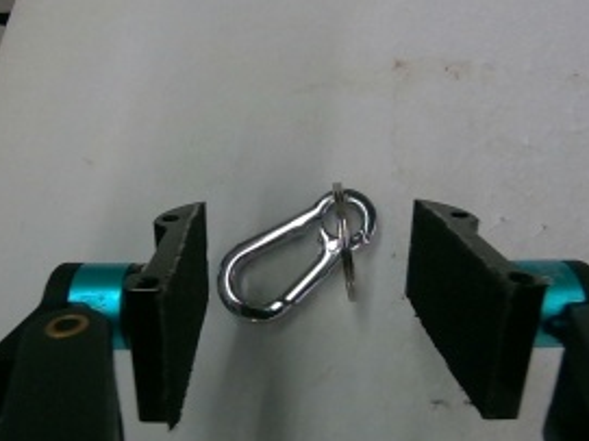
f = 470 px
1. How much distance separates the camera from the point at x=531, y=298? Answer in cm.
~7.1 centimeters
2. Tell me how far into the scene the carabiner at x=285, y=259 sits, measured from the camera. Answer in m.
~0.135 meters
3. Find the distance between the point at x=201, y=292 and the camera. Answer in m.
~0.093 meters
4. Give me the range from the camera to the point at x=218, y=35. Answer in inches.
~6.3 inches
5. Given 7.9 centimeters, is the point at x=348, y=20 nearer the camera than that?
no
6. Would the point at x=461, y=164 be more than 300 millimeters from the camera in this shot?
no
